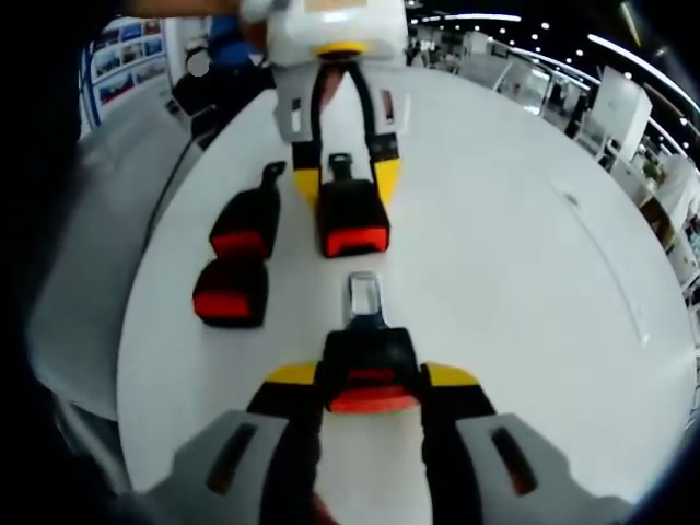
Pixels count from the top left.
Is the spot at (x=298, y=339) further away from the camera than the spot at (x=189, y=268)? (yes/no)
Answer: no
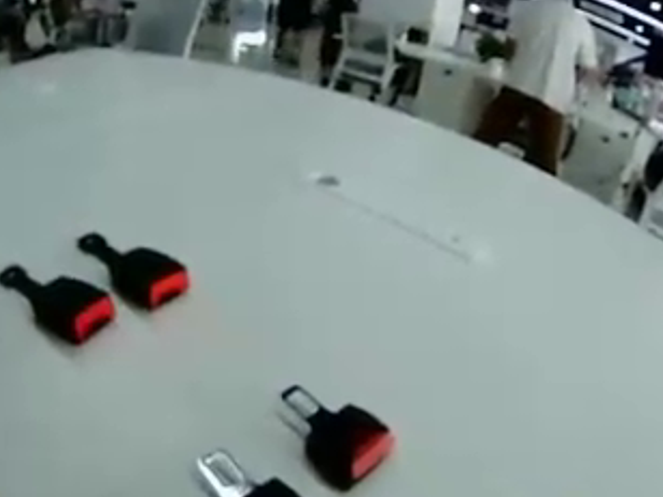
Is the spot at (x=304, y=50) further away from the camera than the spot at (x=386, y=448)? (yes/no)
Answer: yes
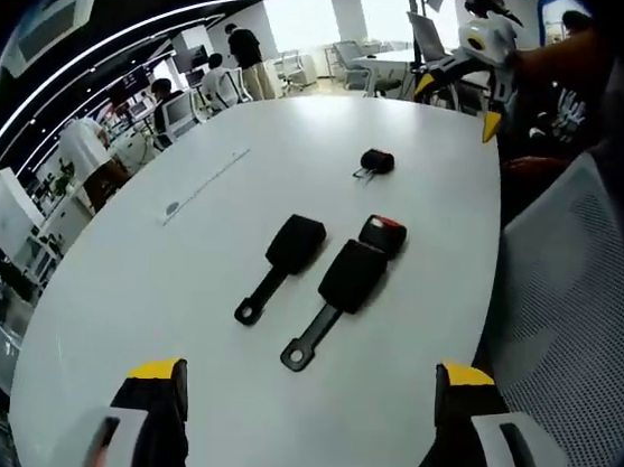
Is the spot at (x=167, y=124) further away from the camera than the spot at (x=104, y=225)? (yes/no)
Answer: yes
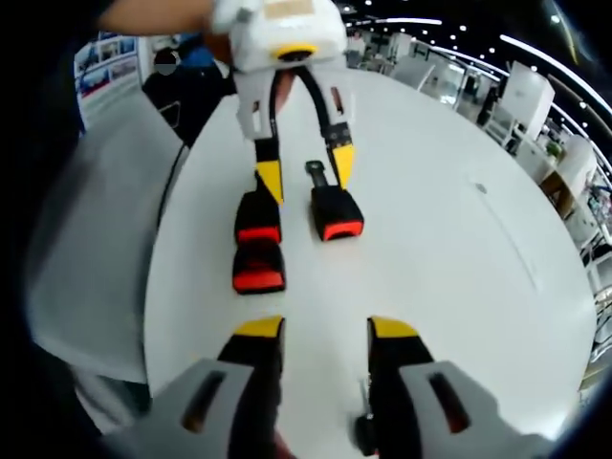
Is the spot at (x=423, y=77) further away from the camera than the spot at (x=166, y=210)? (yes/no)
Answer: yes
